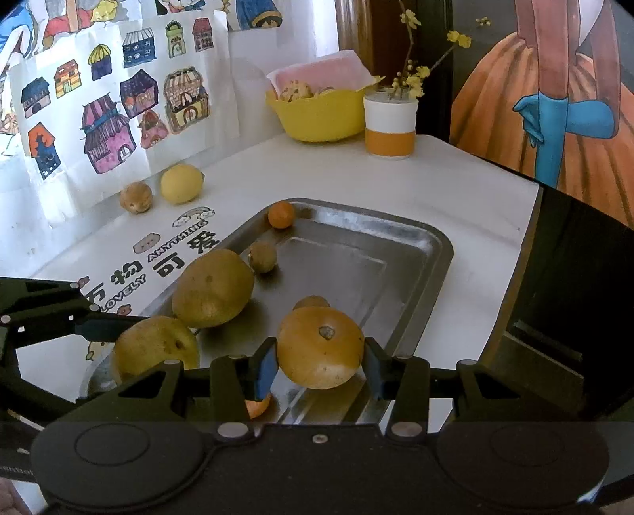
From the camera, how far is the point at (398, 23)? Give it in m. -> 0.457 m
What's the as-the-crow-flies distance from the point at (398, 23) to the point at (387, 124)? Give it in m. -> 0.345 m
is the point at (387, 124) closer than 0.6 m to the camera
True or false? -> true
